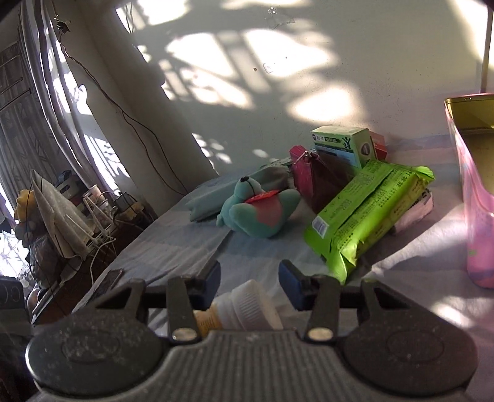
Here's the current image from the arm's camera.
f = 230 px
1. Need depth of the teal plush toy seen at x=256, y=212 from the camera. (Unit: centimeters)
26.1 centimeters, roughly.
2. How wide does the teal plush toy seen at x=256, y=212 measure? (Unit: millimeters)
About 56 millimeters across.
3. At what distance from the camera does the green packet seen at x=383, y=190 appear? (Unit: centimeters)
The depth is 18.2 centimeters.
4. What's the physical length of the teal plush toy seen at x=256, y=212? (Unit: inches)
3.4 inches, roughly.
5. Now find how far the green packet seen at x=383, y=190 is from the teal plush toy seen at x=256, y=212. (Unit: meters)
Best guess: 0.139 meters.
